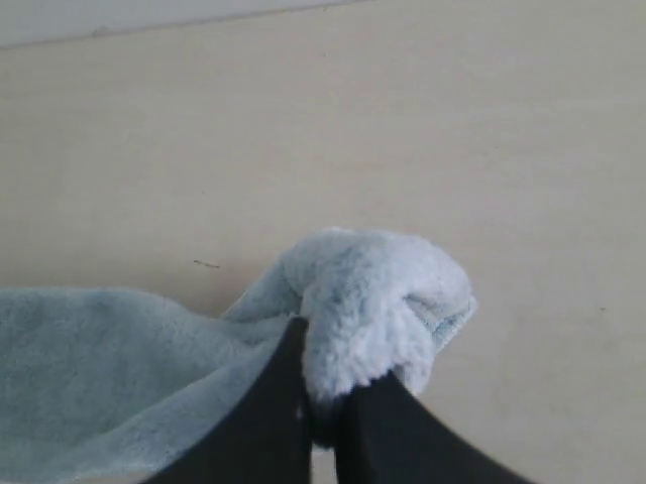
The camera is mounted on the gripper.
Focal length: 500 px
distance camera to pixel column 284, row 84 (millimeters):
441
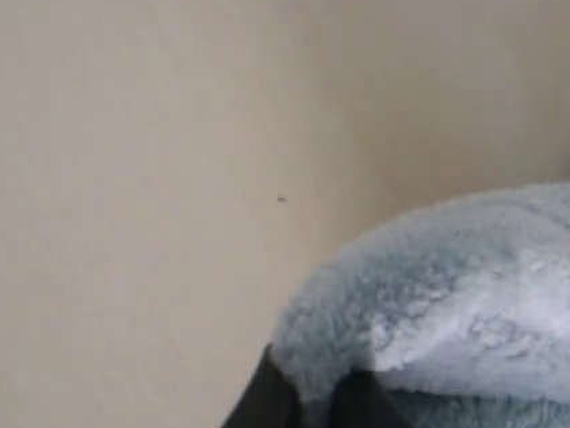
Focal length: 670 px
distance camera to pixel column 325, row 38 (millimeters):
241
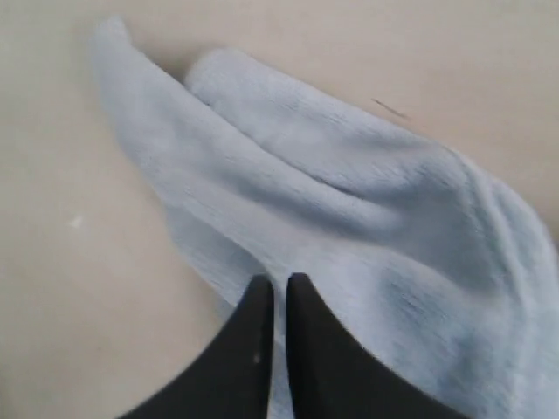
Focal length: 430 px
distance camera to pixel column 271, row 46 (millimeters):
272
